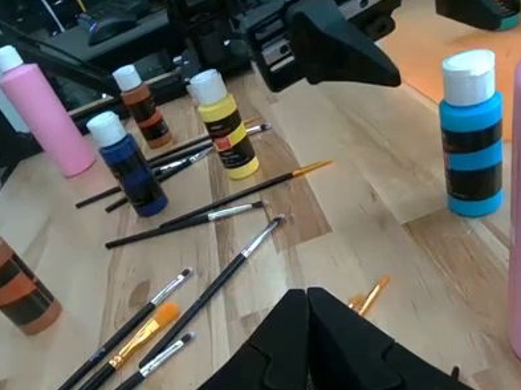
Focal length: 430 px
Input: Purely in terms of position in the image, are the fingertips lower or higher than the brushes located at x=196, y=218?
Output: lower
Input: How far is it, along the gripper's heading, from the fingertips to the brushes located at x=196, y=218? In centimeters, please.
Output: 26.7 cm
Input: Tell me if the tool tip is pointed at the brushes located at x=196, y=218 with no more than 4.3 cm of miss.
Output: no
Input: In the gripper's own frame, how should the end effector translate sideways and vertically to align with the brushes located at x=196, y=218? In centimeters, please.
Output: left 7.8 cm; down 7.0 cm
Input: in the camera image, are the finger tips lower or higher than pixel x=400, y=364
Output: higher
